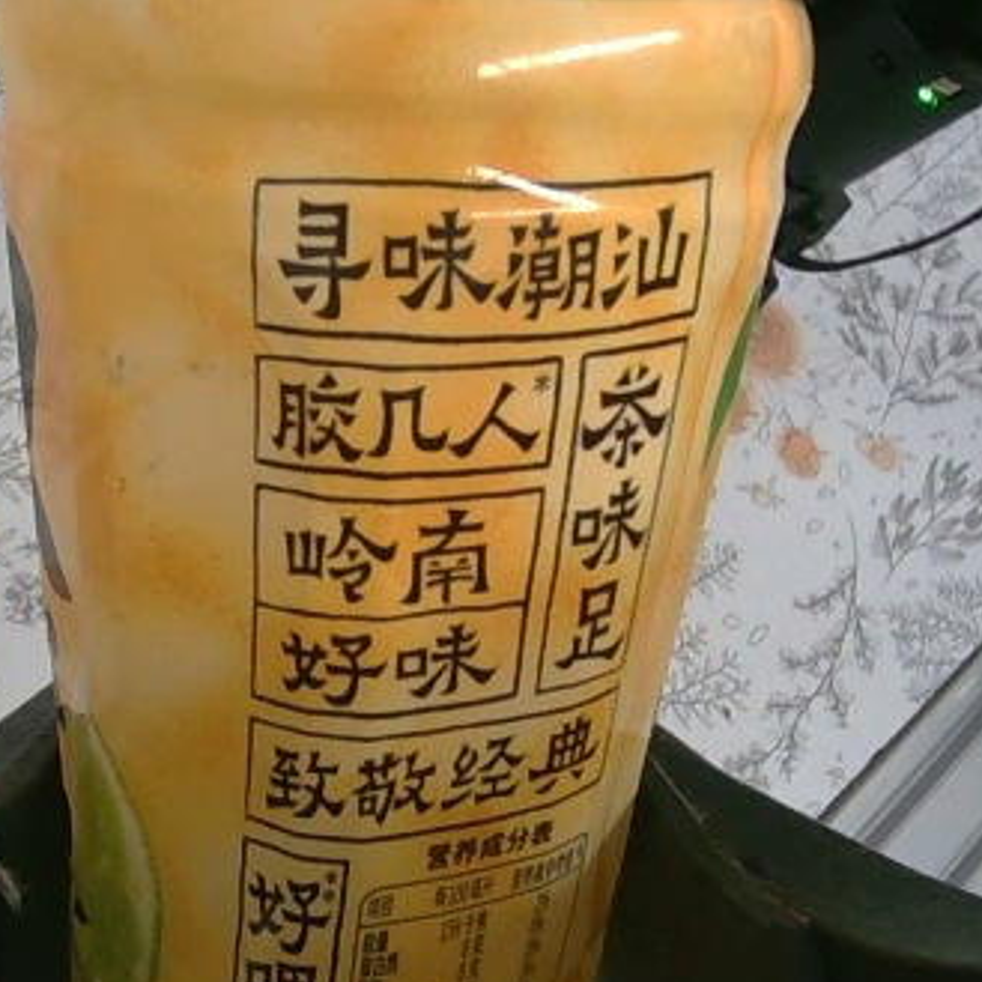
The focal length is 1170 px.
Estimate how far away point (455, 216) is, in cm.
6.6
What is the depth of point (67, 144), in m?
0.072
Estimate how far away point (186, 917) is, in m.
0.092
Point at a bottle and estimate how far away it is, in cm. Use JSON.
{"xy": [395, 129], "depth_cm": 6.4}
